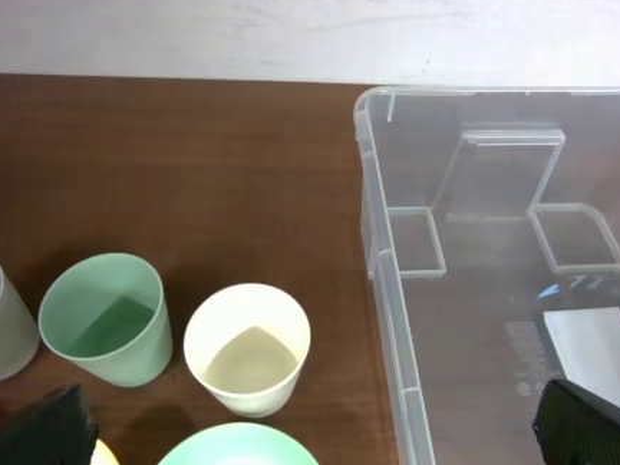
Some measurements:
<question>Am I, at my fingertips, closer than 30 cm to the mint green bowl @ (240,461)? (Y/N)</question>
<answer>Y</answer>
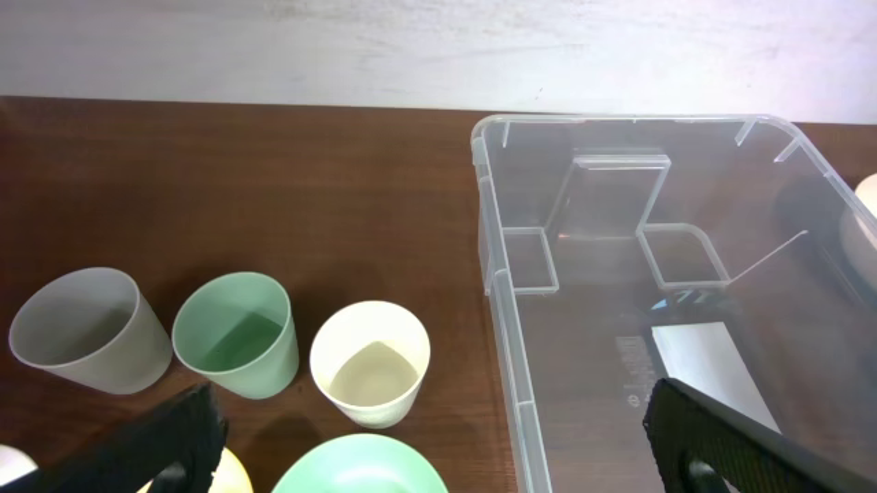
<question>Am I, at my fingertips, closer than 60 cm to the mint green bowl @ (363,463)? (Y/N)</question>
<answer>Y</answer>
